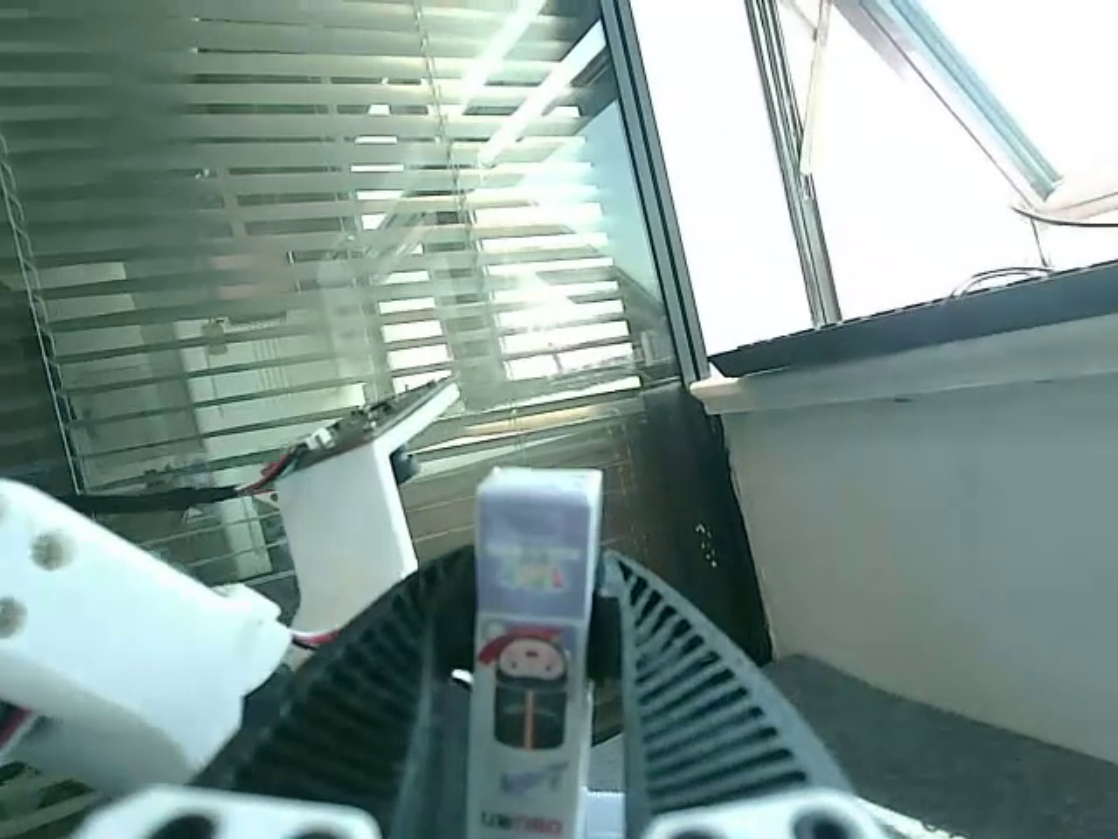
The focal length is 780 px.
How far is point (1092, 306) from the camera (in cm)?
39.7
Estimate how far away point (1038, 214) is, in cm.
94.8
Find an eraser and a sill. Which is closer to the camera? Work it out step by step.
Eraser: at (537, 631), depth: about 11.2 cm
Sill: at (910, 331), depth: about 49.3 cm
Comparison: 11.2 < 49.3
Closer: eraser
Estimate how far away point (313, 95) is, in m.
0.641
